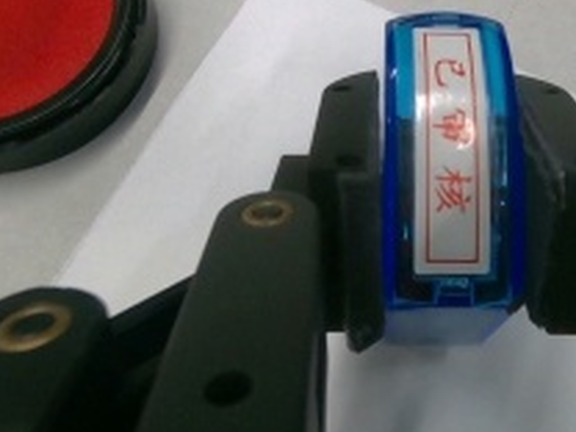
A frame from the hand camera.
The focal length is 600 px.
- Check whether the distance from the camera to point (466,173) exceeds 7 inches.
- No
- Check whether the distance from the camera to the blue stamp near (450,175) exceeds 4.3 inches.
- No
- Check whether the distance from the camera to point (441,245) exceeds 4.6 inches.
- No
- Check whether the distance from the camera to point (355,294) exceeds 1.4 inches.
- Yes
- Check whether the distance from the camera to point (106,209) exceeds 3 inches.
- Yes
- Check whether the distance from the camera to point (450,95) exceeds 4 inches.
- No
